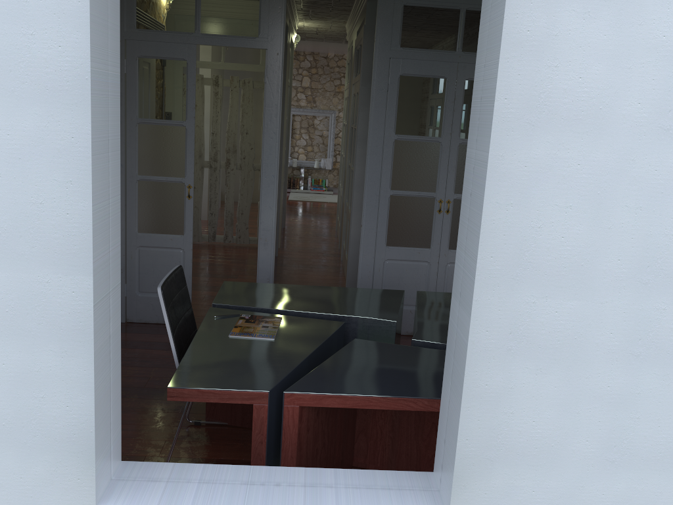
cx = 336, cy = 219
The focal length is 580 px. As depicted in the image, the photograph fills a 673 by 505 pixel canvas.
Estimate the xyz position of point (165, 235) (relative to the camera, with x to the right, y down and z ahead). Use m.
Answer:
(-1.33, 0.12, 4.55)

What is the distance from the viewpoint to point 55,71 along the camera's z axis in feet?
5.04

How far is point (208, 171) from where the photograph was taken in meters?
8.84

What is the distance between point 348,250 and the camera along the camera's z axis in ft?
19.3

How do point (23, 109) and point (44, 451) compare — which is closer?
point (23, 109)

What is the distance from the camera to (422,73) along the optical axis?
14.4ft

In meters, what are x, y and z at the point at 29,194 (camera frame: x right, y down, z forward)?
(-0.84, -0.07, 1.59)

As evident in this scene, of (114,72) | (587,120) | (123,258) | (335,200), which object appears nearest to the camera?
(114,72)

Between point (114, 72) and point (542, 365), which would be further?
point (542, 365)

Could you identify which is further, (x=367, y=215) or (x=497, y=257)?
(x=367, y=215)

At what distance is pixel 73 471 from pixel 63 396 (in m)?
0.24

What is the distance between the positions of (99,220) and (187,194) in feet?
10.1

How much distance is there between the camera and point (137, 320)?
15.3 ft

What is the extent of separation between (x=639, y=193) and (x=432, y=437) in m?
1.68

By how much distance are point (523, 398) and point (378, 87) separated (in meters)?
3.05

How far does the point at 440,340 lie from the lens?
2931 millimetres

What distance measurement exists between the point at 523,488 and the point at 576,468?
18 centimetres

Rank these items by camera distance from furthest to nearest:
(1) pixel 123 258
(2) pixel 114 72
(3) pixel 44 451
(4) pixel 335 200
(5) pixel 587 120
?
(4) pixel 335 200, (1) pixel 123 258, (3) pixel 44 451, (5) pixel 587 120, (2) pixel 114 72

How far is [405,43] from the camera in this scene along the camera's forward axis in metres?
4.35

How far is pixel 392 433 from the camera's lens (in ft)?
9.39

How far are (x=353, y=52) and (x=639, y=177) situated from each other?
5.67m

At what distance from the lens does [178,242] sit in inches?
179

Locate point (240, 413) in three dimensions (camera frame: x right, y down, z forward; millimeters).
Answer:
(-529, 1068, 3216)
